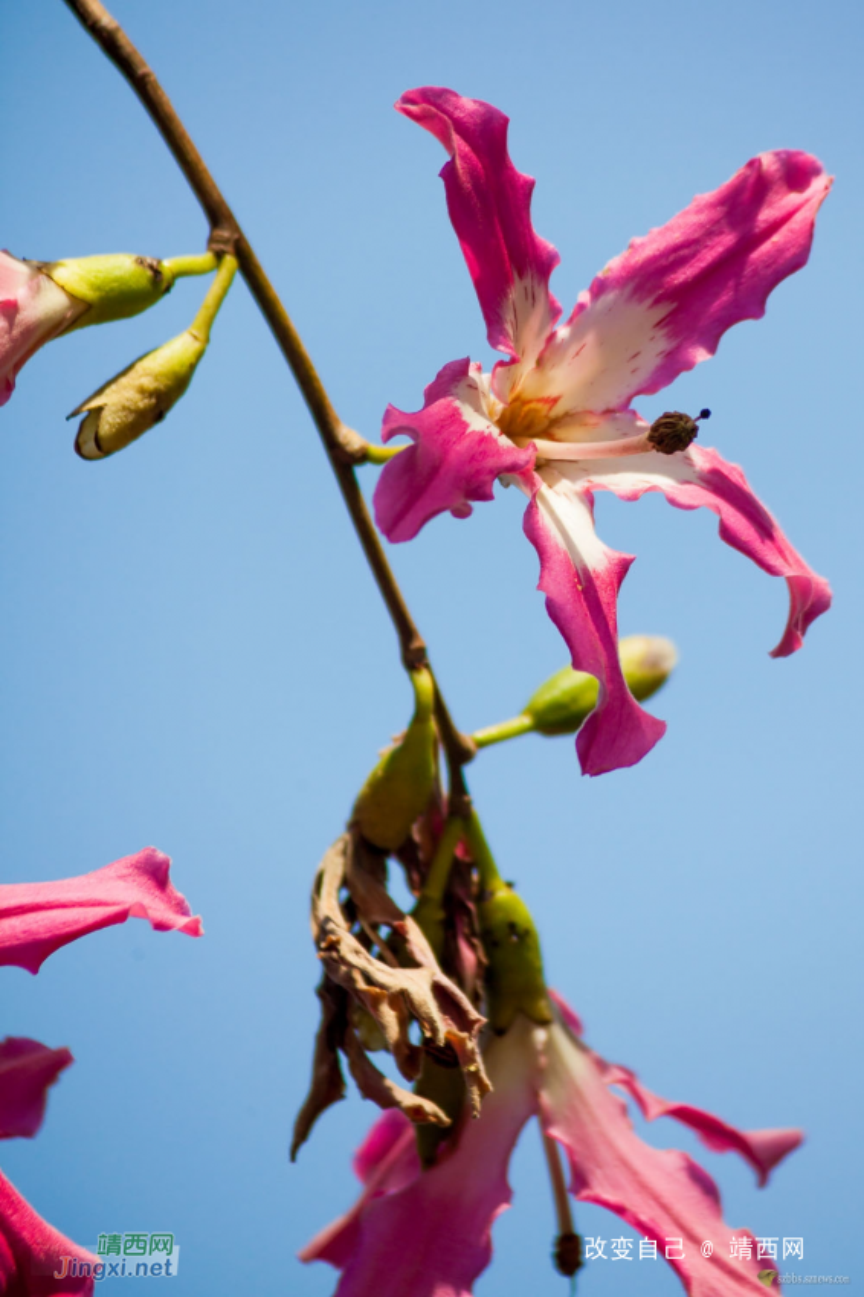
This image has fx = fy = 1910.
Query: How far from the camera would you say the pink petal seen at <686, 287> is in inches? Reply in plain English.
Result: The distance from the camera to the pink petal seen at <686, 287> is 16.7 inches.
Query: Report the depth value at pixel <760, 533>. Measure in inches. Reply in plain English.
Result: The camera is separated from pixel <760, 533> by 16.3 inches.
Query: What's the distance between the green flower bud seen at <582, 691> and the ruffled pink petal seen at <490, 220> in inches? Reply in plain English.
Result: The ruffled pink petal seen at <490, 220> lies at a distance from the green flower bud seen at <582, 691> of about 5.5 inches.
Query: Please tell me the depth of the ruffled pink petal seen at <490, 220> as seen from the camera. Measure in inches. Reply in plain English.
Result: The ruffled pink petal seen at <490, 220> has a depth from the camera of 15.7 inches.
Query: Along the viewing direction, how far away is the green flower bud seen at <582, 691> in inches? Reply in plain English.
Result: The distance between the lens and the green flower bud seen at <582, 691> is 19.3 inches.
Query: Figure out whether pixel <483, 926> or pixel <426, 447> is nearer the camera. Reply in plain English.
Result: Between pixel <426, 447> and pixel <483, 926>, the one more in the foreground is pixel <426, 447>.
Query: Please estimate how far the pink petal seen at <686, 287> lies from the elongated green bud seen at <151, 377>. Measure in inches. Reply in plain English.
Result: As the crow flies, the pink petal seen at <686, 287> to the elongated green bud seen at <151, 377> is 4.8 inches.
